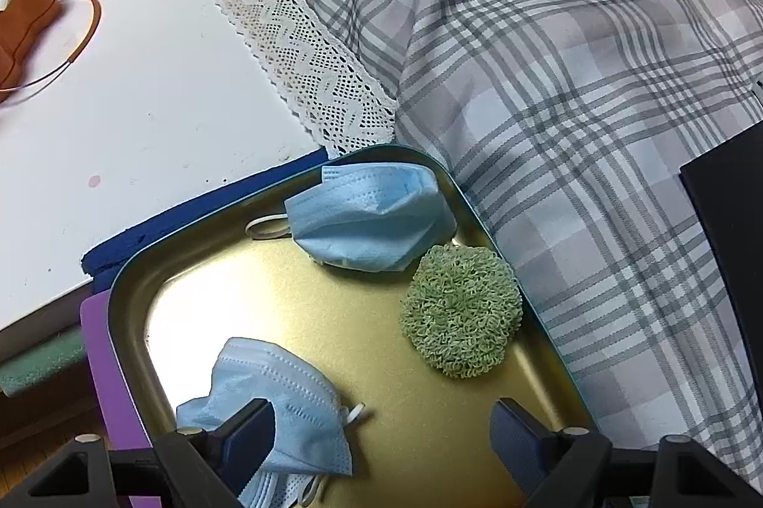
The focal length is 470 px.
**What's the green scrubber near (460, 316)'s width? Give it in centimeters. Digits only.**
5.4

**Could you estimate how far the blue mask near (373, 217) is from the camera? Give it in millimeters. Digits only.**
212

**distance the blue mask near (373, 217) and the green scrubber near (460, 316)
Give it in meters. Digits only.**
0.060

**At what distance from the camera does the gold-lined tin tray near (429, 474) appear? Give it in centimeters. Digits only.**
23.4

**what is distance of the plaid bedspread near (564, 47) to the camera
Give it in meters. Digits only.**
0.225

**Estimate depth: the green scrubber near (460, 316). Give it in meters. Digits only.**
0.214

